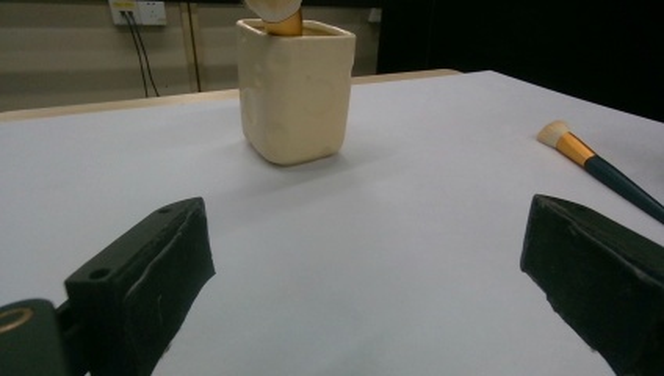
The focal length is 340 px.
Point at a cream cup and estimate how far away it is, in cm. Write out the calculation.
Location: (293, 90)
Endpoints: (295, 36), (295, 163)
Size in the image = 163 - 36 = 127 px
True size ~ 10.4 cm
Distance from the camera = focal length * true size / size in the image = 340 * 10.4 / 127 = 27.8 cm
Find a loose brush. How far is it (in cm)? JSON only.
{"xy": [599, 168], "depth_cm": 33.2}
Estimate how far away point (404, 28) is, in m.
1.42
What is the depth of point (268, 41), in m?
0.24
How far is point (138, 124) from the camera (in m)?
0.35
